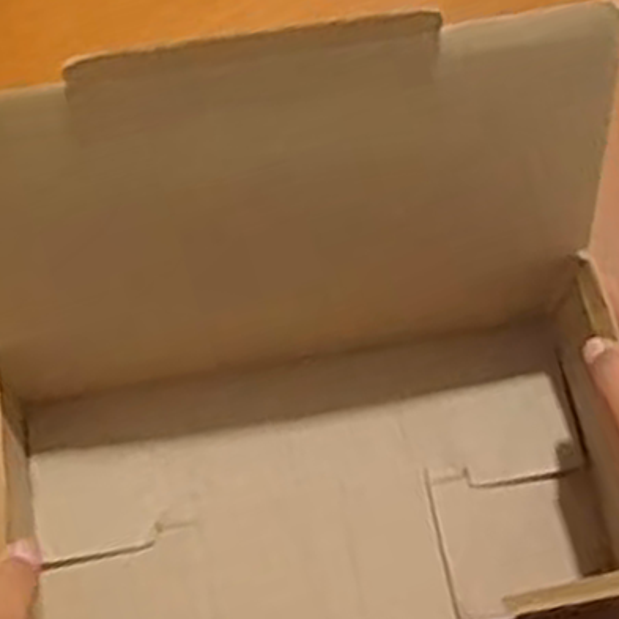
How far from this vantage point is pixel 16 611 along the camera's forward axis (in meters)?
0.478

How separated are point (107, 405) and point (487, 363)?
0.190 m

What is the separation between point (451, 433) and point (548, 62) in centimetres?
22.5

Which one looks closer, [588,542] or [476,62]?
[476,62]

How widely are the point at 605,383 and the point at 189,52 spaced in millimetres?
225

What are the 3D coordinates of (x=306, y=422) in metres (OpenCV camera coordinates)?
(-0.001, 0.056, 0.621)

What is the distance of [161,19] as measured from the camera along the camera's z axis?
0.695 meters

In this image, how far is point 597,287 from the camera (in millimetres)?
537

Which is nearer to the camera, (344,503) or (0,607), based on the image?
(0,607)

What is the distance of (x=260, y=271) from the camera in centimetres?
52.7

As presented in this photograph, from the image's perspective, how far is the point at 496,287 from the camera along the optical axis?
0.566 m

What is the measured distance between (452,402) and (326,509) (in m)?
0.082

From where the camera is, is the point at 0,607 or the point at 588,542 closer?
the point at 0,607

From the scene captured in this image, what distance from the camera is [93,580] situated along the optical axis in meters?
0.589

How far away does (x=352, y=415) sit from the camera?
0.621m

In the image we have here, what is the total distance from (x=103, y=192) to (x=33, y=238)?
0.036 m

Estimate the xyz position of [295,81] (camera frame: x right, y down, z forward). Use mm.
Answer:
(-5, -81, 432)

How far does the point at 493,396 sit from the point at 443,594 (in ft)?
0.327

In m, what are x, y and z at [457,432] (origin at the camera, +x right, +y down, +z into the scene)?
(0.073, 0.060, 0.614)

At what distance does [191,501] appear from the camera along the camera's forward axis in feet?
1.986

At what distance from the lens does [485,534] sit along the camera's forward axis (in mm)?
595
